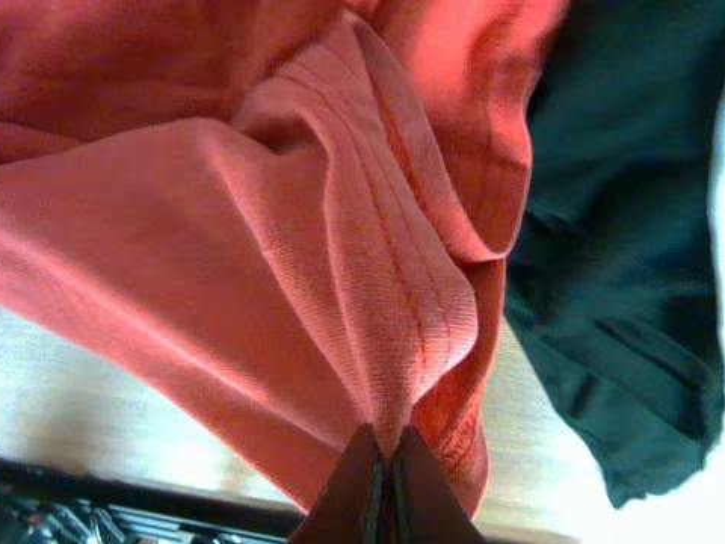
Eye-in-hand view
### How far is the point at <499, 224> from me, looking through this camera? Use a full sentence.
The estimated depth of the point at <499, 224> from the camera is 17.0 cm.

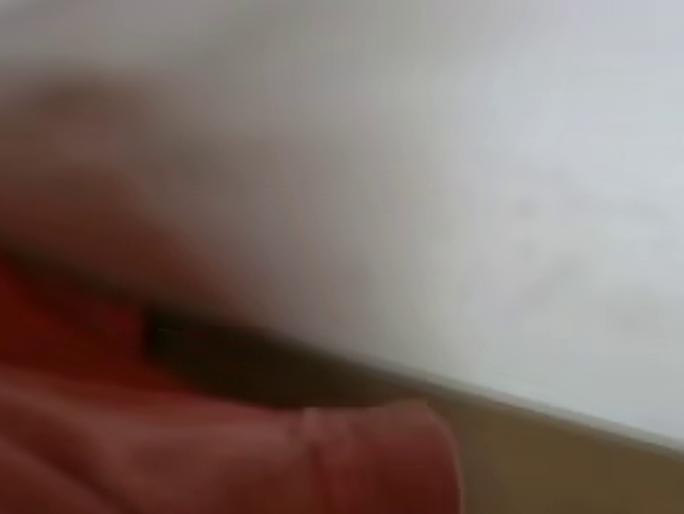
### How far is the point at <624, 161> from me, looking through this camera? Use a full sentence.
The estimated depth of the point at <624, 161> from the camera is 30.8 cm.

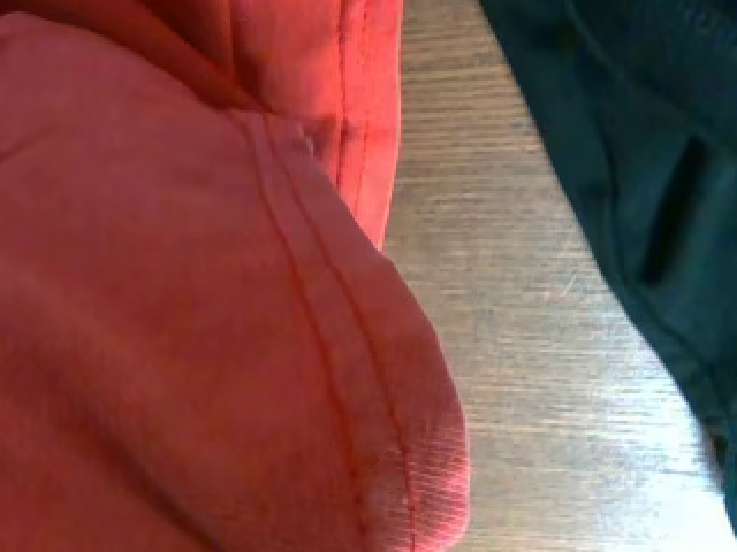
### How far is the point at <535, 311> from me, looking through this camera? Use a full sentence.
The estimated depth of the point at <535, 311> from the camera is 21.0 cm.

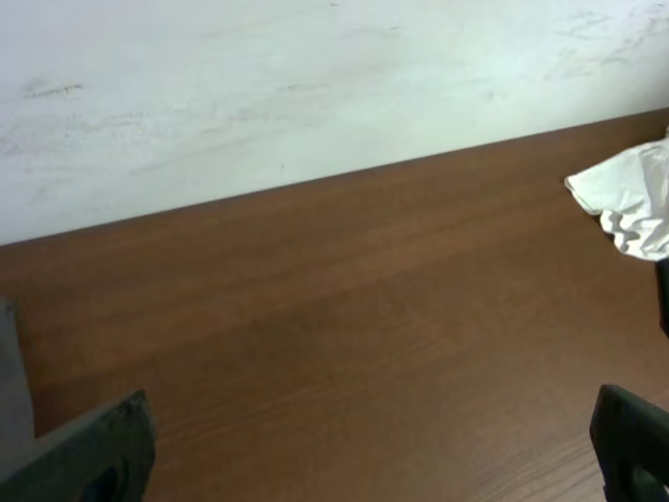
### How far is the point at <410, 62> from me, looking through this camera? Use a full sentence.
The estimated depth of the point at <410, 62> from the camera is 45.1 cm.

